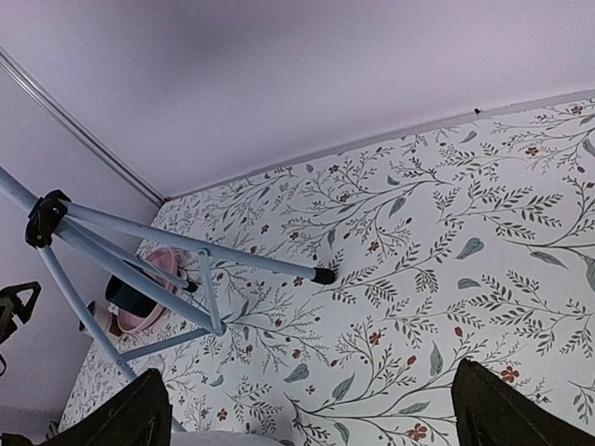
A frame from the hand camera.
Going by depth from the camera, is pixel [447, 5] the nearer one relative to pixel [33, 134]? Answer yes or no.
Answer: Yes
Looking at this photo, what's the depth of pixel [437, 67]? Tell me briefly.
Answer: It's 398 mm away.
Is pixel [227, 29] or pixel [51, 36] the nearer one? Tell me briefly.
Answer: Pixel [227, 29] is nearer.
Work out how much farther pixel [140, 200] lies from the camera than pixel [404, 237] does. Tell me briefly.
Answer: Roughly 586 mm farther from the camera.
